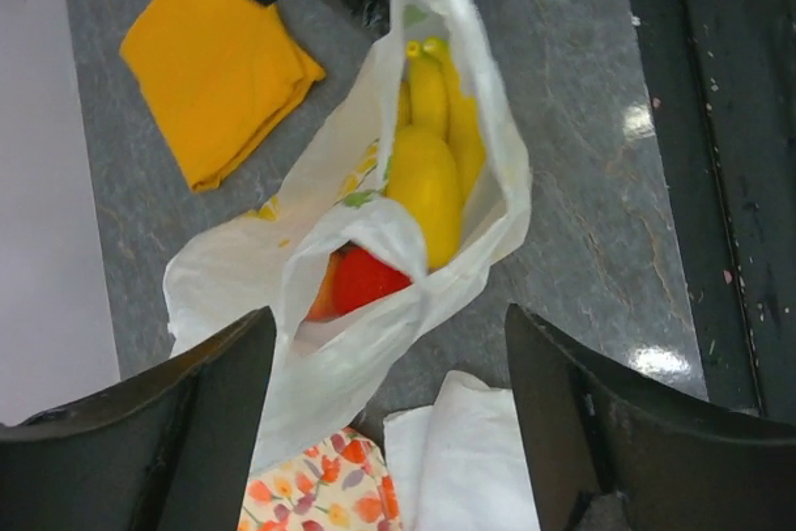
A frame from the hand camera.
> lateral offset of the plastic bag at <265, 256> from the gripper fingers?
99 millimetres to the left
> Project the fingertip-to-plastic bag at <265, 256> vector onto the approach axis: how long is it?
173 millimetres
